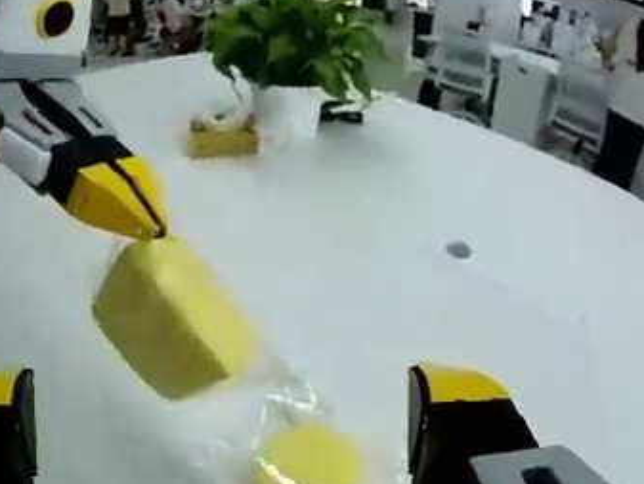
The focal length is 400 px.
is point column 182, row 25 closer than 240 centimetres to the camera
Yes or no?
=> No.
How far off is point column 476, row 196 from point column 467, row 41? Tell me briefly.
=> Looks like 301.5 centimetres.
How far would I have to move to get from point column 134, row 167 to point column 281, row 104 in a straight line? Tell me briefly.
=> That's roughly 58.3 centimetres.
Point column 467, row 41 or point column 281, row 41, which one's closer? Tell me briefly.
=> It's point column 281, row 41.
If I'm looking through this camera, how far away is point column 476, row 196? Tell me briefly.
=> Roughly 69.6 centimetres.
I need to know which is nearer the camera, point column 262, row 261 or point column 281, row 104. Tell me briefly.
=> Going with point column 262, row 261.
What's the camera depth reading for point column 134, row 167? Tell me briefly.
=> Point column 134, row 167 sits about 20.0 centimetres away.
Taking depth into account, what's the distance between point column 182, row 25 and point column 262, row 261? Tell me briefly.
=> Just about 539.2 centimetres.
